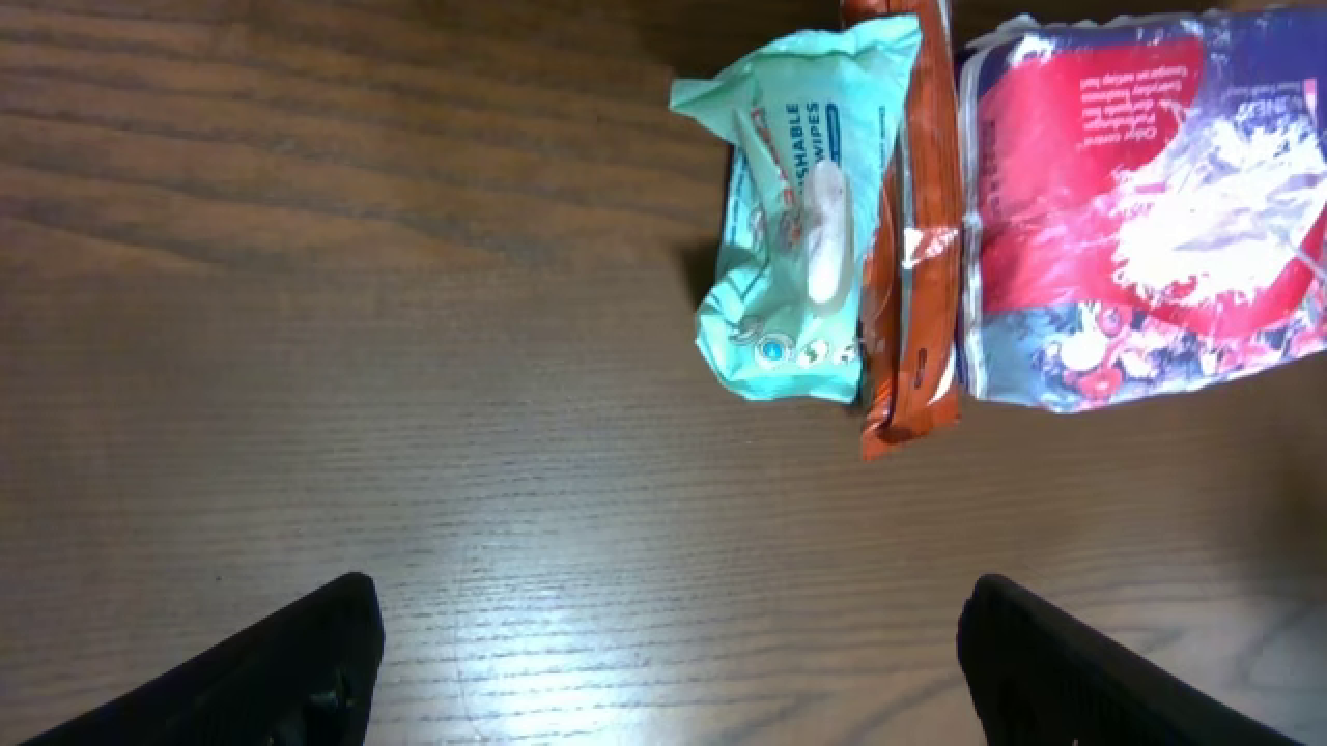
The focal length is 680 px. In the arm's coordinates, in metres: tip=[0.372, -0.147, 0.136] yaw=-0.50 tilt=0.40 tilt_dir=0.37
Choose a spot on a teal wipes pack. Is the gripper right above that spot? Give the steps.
Teal wipes pack: pixel (799, 228)
Going straight down, the gripper lands at: (554, 408)
Offset right in the image ~ 0.069 m
Offset up in the image ~ 0.060 m
Image right, in the arm's axes = (cos(yaw), sin(yaw)) = (cos(-0.50), sin(-0.50)) = (0.878, -0.479)
Image up, in the arm's axes = (-sin(yaw), cos(yaw)) = (0.479, 0.878)
Move = offset right * image right + offset up * image up = 0.069 * (0.878, -0.479) + 0.060 * (0.479, 0.878) = (0.089, 0.020) m
Goal = tip + move = (0.372, -0.147) + (0.089, 0.020) = (0.461, -0.127) m
Length of the move = sqrt(0.089**2 + 0.020**2) = 0.091 m
Lined up (within 0.02 m)? 0.091 >= 0.02, so no
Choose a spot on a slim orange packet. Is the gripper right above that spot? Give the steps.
Slim orange packet: pixel (913, 268)
Going straight down, the gripper lands at: (554, 408)
Offset right in the image ~ 0.116 m
Offset up in the image ~ 0.049 m
Image right, in the arm's axes = (cos(yaw), sin(yaw)) = (cos(-0.50), sin(-0.50)) = (0.878, -0.479)
Image up, in the arm's axes = (-sin(yaw), cos(yaw)) = (0.479, 0.878)
Move = offset right * image right + offset up * image up = 0.116 * (0.878, -0.479) + 0.049 * (0.479, 0.878) = (0.125, -0.013) m
Goal = tip + move = (0.372, -0.147) + (0.125, -0.013) = (0.497, -0.160) m
Length of the move = sqrt(0.125**2 + (-0.013)**2) = 0.126 m
Lined up (within 0.02 m)? 0.126 >= 0.02, so no
